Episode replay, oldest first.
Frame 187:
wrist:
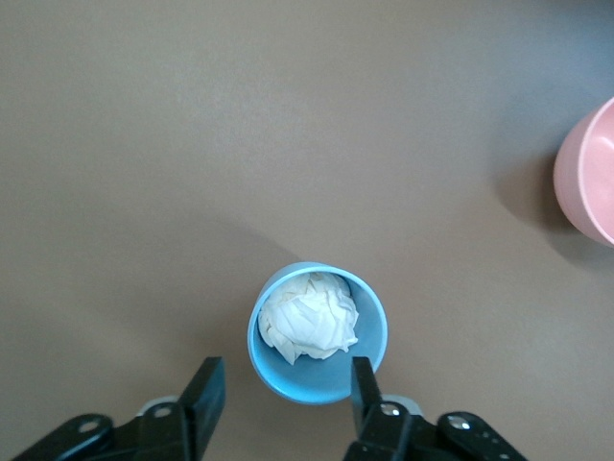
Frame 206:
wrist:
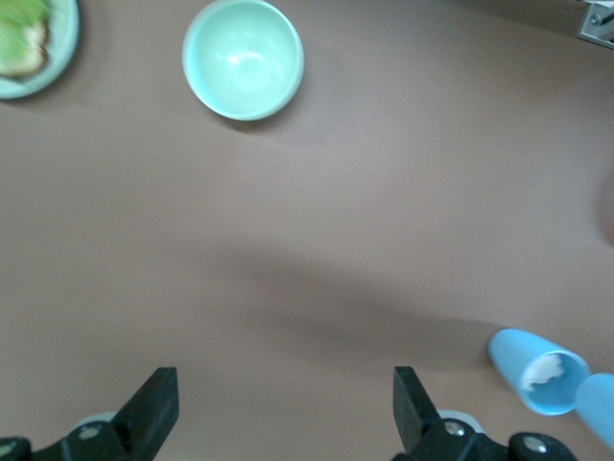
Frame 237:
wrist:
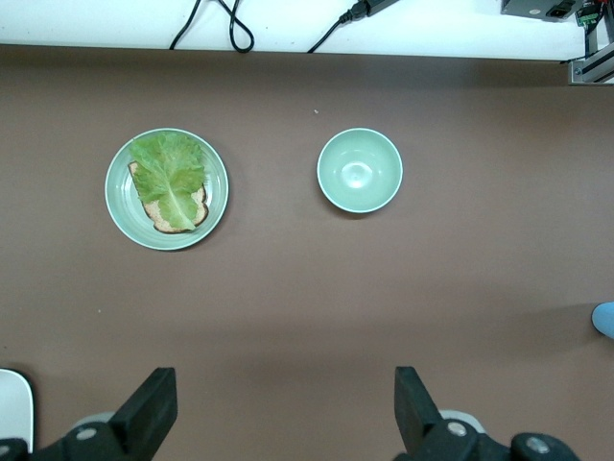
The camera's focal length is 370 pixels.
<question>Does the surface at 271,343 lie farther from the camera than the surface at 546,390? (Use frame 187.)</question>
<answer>No.</answer>
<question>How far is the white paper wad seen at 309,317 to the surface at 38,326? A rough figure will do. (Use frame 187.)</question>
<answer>217 millimeters.</answer>
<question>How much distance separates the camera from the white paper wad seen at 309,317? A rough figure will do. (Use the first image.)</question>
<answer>239 millimeters.</answer>
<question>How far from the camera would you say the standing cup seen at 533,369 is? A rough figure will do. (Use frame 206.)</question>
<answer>459 millimeters.</answer>
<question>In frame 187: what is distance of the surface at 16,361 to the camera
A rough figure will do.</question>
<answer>286 millimeters.</answer>
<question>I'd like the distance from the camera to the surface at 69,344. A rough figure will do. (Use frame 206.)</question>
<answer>519 millimeters.</answer>
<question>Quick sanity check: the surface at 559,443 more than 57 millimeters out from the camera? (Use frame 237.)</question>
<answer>Yes.</answer>
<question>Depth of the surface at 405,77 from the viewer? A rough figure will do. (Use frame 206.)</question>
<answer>480 millimeters.</answer>
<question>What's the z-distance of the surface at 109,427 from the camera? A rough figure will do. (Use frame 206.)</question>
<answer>109 millimeters.</answer>
